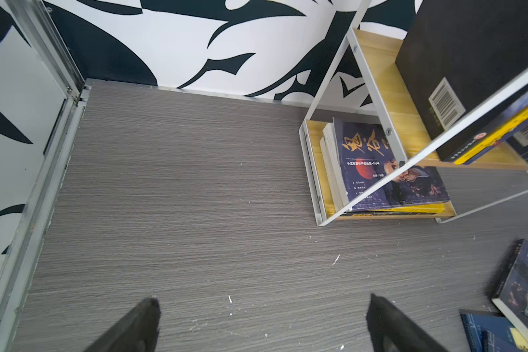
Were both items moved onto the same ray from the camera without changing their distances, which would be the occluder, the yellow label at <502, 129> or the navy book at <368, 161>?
The yellow label.

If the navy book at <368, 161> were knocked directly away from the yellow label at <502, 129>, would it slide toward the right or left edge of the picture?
Left.

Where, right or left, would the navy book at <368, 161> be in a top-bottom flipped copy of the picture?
Right.

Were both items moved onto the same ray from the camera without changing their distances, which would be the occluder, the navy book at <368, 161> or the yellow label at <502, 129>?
The yellow label.

